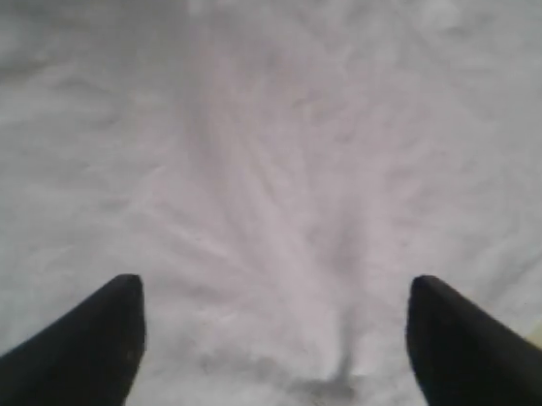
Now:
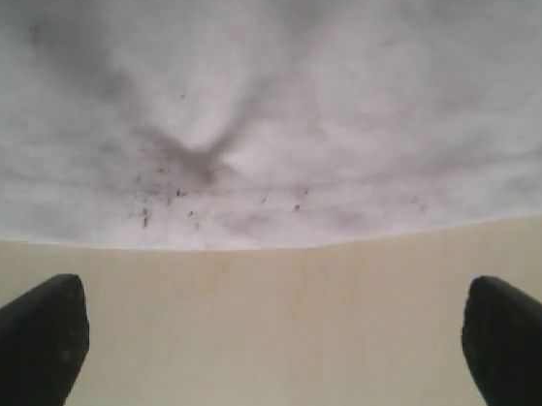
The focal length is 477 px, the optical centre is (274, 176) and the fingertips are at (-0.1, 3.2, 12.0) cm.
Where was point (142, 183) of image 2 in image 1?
out of view
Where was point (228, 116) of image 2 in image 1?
[339, 345]
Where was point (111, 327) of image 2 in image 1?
out of view
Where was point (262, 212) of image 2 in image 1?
[398, 394]
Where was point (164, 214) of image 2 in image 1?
out of view
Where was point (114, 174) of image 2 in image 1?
out of view
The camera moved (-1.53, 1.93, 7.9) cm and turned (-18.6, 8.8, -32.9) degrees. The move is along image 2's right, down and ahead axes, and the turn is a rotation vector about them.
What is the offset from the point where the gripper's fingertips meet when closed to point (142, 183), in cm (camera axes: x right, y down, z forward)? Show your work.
Match in image 1: out of view, so can't triangulate
Depth ≈ 15.3 cm
Right of the camera = (x - centre x) * depth / focal length = (142 - 274) * 15.3 / 477 = -4.2 cm
Down from the camera = (y - centre y) * depth / focal length = (183 - 176) * 15.3 / 477 = 0.2 cm
Offset = (right, down, depth) - fingertips = (-4.2, 0.2, 15.3) - (-0.1, 3.2, 12.0) = (-4.1, -3.0, 3.3) cm
Between the fingers? no
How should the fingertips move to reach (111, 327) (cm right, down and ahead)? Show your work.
Match in image 1: out of view, so can't triangulate
Depth ≈ 16.0 cm
Right of the camera = (x - centre x) * depth / focal length = (111 - 274) * 16.0 / 477 = -5.5 cm
Down from the camera = (y - centre y) * depth / focal length = (327 - 176) * 16.0 / 477 = 5.1 cm
Offset = (right, down, depth) - fingertips = (-5.5, 5.1, 16.0) - (-0.1, 3.2, 12.0) = (-5.4, 1.9, 4.0) cm
Between the fingers? no
